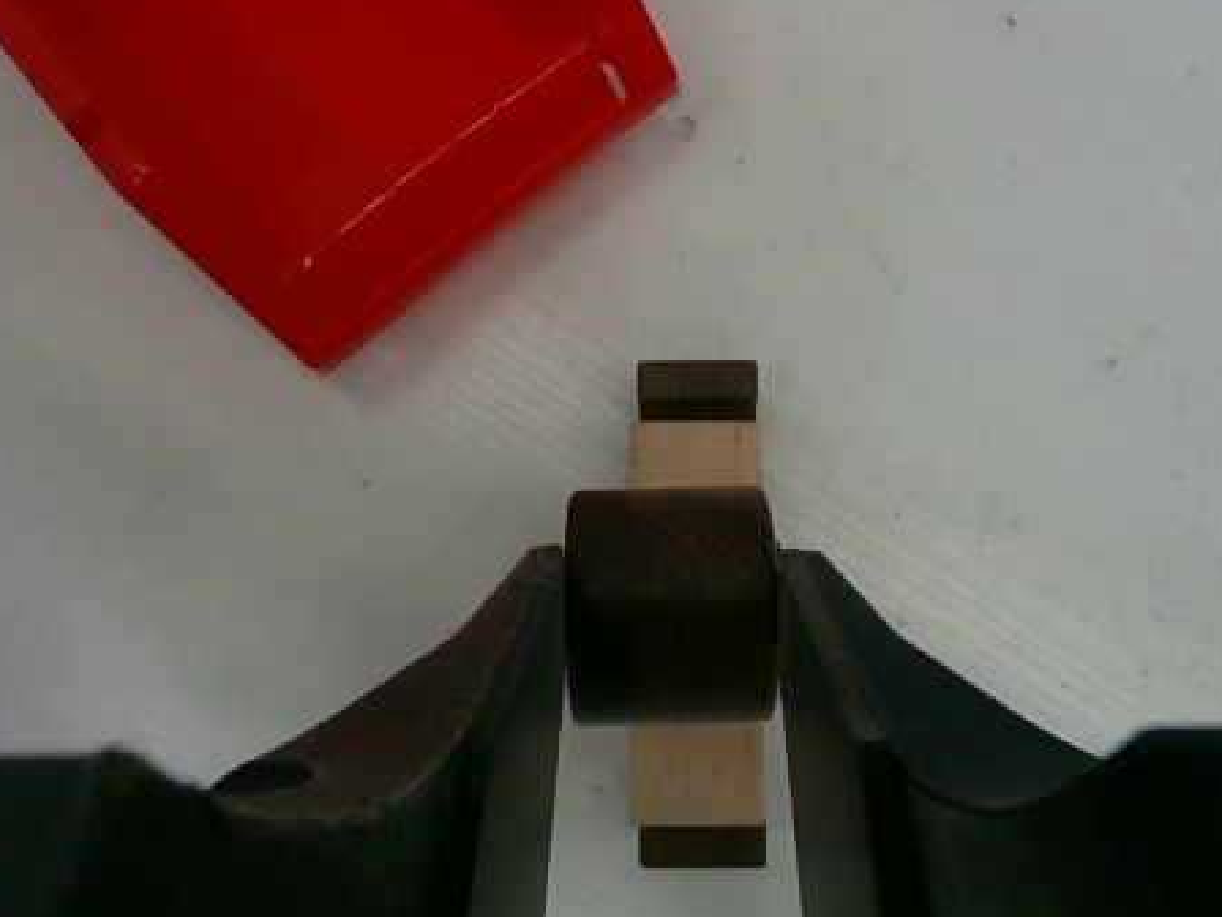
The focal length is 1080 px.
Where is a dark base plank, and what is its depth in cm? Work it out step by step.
Location: (699, 391)
Endpoints: (636, 391), (756, 391)
Apparent size = 756 - 636 = 120 px
Physical size: about 2.9 cm
Depth = focal length * physical size / apparent size = 1080 * 2.9 / 120 = 26.1 cm
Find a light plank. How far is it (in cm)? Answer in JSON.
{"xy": [699, 773], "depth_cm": 23.4}
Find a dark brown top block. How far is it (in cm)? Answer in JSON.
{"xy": [669, 637], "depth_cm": 15.2}
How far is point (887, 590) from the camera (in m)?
0.273
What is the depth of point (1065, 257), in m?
0.280
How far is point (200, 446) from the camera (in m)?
0.275
